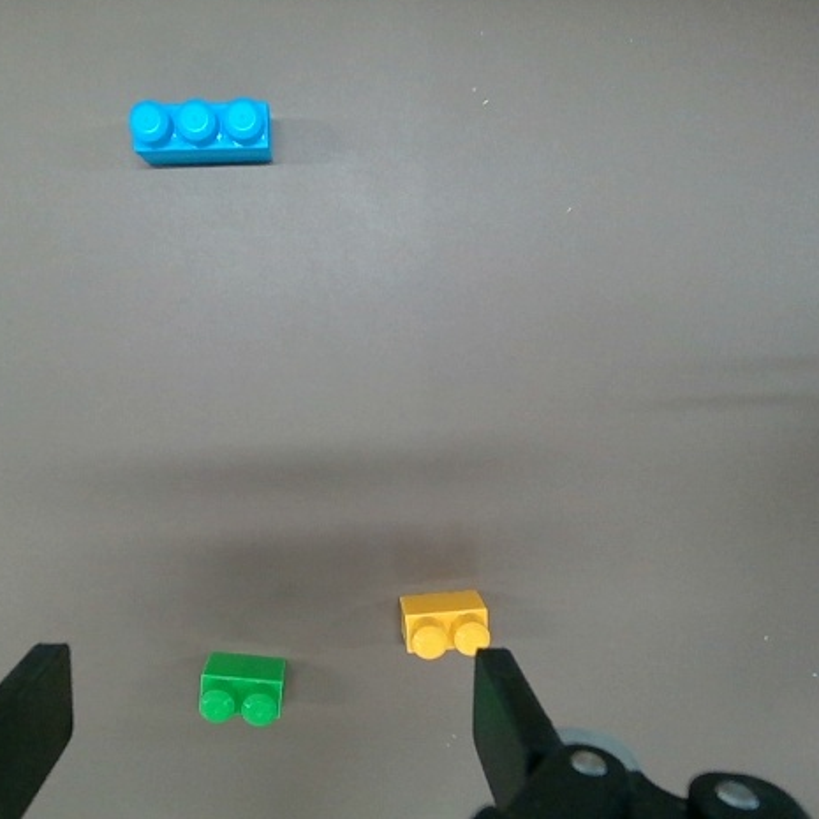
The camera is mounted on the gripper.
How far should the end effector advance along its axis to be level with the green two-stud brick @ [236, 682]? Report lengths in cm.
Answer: 34.0 centimetres
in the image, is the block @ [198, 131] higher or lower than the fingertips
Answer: higher
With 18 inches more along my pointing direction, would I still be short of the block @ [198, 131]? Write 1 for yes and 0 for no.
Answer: 0
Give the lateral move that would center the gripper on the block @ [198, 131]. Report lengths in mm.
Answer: left 73 millimetres
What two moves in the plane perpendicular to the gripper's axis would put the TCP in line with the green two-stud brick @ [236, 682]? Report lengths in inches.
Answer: left 2.1 inches and down 7.1 inches
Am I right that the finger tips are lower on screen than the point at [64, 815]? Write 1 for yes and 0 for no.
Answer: 0
